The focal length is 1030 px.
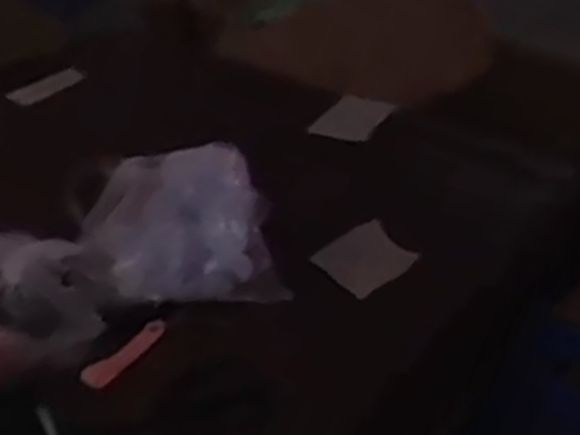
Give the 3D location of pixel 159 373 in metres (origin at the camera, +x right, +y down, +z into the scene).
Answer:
(-0.118, 0.142, 0.954)

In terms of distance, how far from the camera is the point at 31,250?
39.13 inches

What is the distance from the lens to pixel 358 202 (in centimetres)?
147.8

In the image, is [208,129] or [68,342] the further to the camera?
[208,129]

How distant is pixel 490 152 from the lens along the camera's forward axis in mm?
1275

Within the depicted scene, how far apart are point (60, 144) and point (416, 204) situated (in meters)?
0.564

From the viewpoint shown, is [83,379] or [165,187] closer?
[83,379]

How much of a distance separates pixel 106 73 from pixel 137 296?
0.489 m

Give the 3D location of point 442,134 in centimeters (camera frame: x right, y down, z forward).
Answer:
(18.8, -10.3, 125.6)

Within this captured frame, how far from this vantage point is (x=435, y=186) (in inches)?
59.28

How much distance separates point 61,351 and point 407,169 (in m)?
0.611

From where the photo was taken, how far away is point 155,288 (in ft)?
3.198

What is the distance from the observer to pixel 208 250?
38.70 inches

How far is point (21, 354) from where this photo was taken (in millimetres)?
908

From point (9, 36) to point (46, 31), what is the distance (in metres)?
0.064

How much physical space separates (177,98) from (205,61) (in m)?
0.068

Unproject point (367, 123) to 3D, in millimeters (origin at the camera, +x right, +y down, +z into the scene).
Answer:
(97, -117, 1289)

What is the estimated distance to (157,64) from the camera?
1373 mm

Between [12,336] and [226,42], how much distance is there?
2.076 feet

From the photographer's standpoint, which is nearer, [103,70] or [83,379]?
[83,379]

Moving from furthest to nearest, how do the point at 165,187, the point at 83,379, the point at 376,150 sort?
the point at 376,150 > the point at 165,187 > the point at 83,379

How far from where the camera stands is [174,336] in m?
0.973

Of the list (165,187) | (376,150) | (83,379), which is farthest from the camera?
(376,150)
